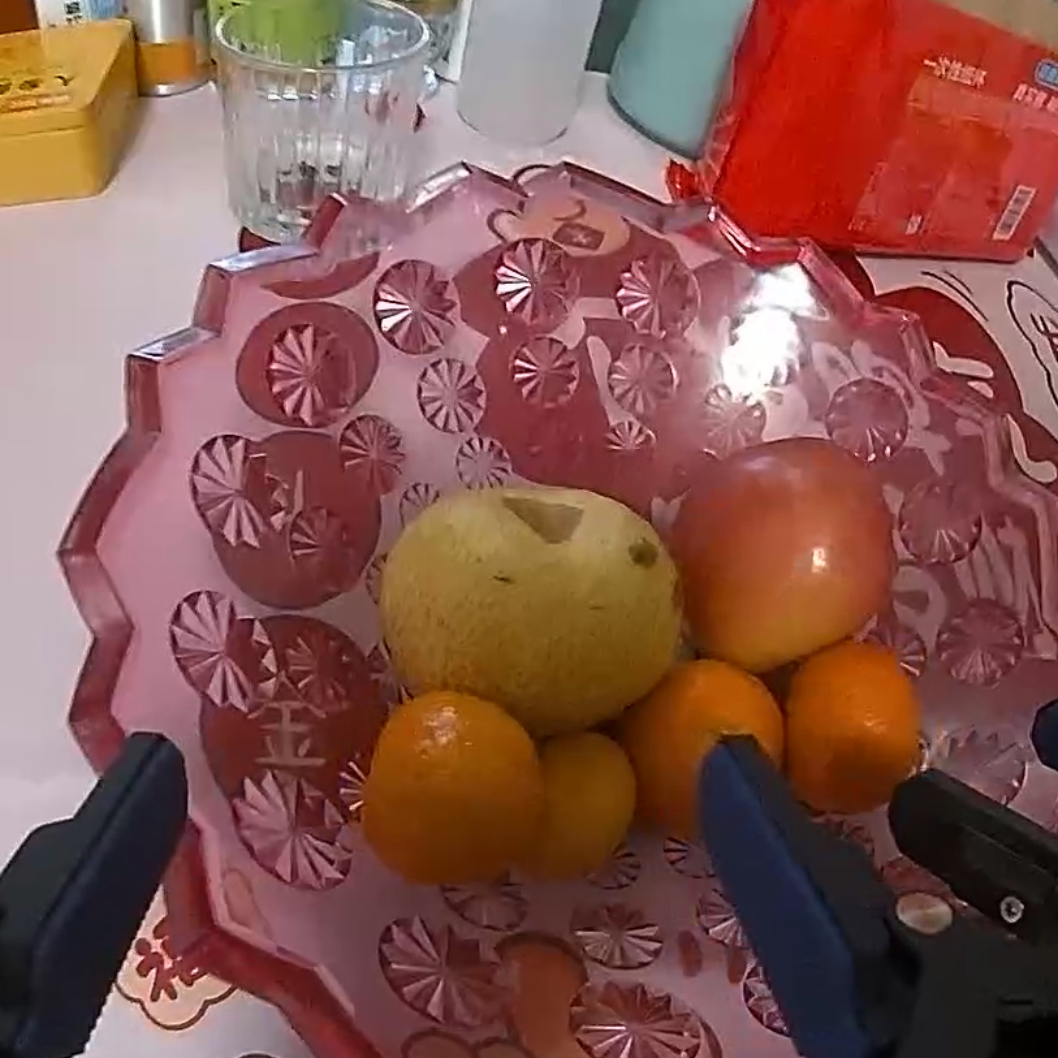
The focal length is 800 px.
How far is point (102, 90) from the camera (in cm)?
29.1
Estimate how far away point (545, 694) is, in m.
0.171
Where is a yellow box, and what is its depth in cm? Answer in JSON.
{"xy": [21, 116], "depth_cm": 27.5}
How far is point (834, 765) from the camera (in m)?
0.175
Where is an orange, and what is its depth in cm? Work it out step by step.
Location: (454, 791)
Edge pixels: (368, 773), (542, 808)
Size in the image = √((542 − 368)² + (808 − 773)²) = 177 px
Physical size ≈ 3.6 cm
Depth = focal length × physical size ÷ size in the image = 800 × 3.6 ÷ 177 = 16.3 cm
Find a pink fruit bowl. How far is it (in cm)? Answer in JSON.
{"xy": [549, 327], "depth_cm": 25.5}
